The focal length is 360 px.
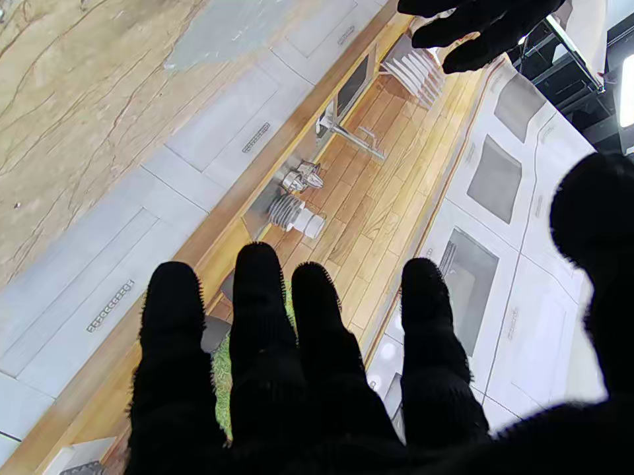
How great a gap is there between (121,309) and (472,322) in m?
0.589

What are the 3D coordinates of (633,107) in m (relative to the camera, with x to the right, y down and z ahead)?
(3.316, -1.367, 3.511)

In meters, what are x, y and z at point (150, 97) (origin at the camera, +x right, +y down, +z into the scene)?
(-0.183, -0.156, 0.412)

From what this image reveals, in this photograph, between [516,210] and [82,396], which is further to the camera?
[516,210]

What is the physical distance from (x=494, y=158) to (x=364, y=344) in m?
0.583

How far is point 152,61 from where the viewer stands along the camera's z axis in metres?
0.359

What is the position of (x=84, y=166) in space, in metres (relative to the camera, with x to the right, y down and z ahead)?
(-0.244, -0.075, 0.396)

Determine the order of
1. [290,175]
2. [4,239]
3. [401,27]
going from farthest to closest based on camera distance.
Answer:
[401,27] → [290,175] → [4,239]

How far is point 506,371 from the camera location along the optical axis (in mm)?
657

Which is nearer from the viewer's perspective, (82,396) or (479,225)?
(82,396)

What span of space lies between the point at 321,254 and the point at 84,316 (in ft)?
1.133

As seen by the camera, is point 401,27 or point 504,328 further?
point 401,27

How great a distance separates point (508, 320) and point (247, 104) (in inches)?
26.08

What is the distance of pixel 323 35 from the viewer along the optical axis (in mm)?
809

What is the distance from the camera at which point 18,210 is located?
0.349m

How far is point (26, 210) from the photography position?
36.0cm

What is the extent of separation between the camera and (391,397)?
548mm

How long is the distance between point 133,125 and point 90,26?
0.576 feet

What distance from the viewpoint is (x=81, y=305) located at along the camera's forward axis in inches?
19.27

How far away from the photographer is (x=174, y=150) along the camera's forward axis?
60.0 centimetres

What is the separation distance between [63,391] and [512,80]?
1227mm

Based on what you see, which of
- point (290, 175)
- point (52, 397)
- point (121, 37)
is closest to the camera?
point (121, 37)

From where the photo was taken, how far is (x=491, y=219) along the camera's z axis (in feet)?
2.573
